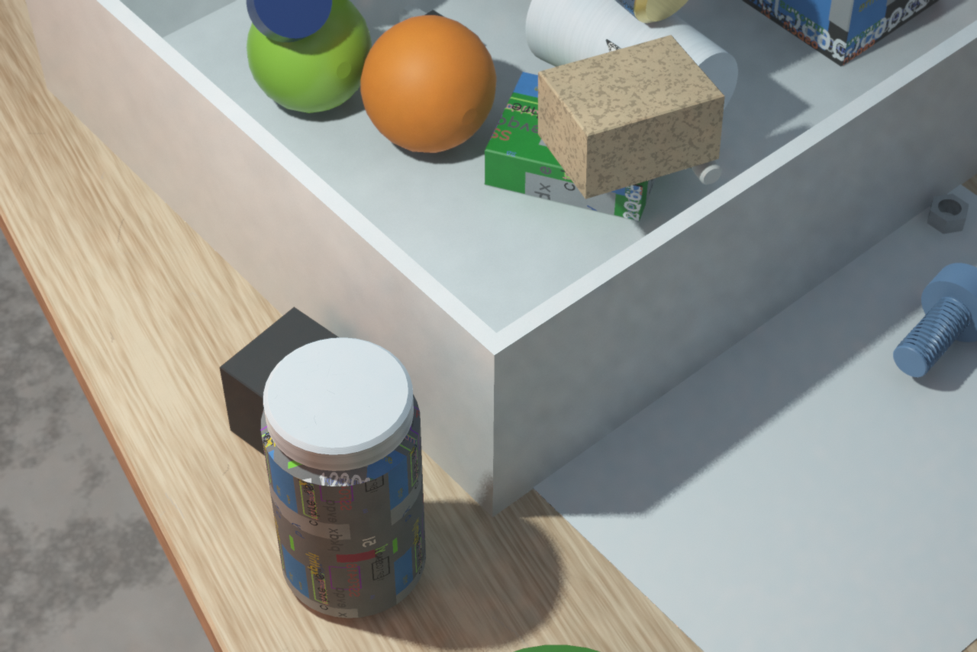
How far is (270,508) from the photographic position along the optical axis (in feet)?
2.770

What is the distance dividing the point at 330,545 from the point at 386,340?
119 millimetres

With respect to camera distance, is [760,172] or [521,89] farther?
[521,89]

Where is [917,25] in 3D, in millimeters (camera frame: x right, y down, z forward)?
(261, -182, 1076)

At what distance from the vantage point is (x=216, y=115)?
0.857m

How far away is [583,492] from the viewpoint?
33.47 inches

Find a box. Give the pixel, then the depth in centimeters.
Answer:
(630, 115), 84.8 centimeters

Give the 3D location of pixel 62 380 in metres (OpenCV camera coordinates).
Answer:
(-0.421, 0.054, 1.755)

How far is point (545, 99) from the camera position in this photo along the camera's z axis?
0.878 metres

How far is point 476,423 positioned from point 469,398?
0.046ft

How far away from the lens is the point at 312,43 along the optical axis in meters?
0.970

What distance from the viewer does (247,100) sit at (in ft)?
3.376

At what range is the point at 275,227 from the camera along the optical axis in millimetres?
870

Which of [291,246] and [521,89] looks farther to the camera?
[521,89]

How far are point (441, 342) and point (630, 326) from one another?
0.094 meters

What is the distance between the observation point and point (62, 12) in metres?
0.954

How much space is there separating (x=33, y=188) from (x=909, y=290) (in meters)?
0.482

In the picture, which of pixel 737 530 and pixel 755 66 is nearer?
pixel 737 530

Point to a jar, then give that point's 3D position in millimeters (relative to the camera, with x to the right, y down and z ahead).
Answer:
[345, 476], at (-58, 61, 722)
